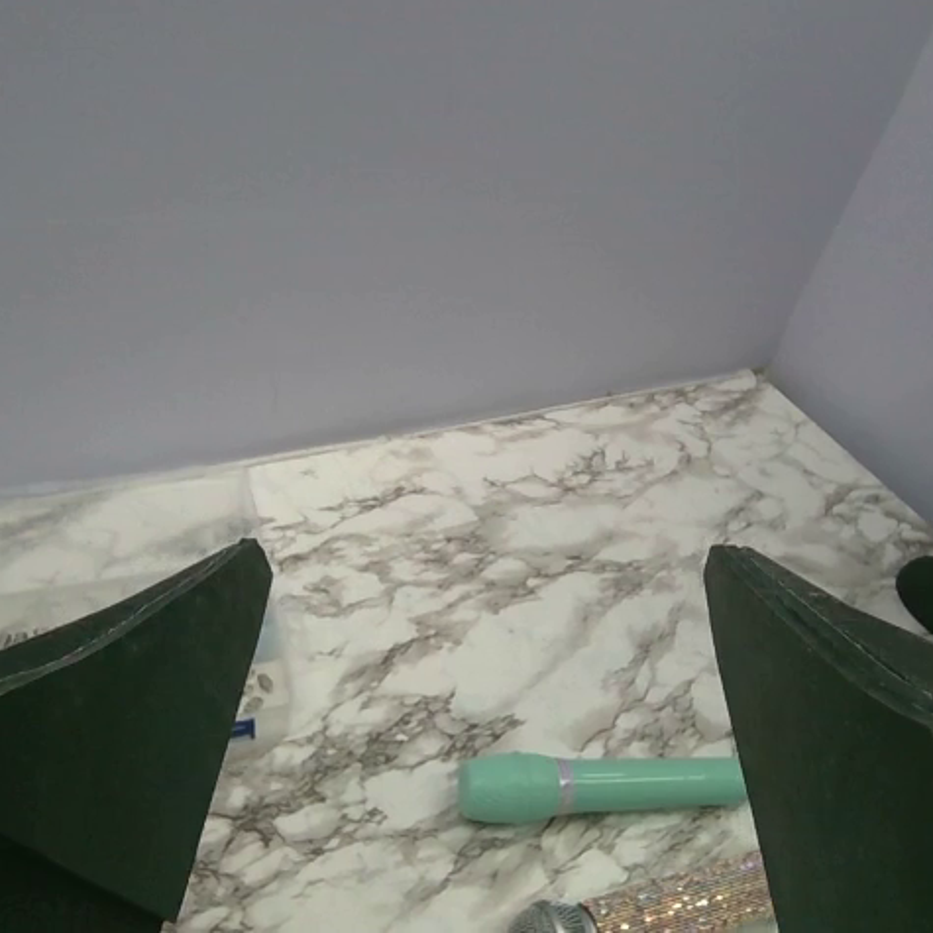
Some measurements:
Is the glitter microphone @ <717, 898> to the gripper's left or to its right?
Going by the photo, right.
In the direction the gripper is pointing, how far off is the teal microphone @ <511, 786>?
Roughly 7.9 cm ahead of the tips.
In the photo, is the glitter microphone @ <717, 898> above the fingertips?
No.
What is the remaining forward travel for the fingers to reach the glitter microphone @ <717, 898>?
1.8 cm in the pointing direction.
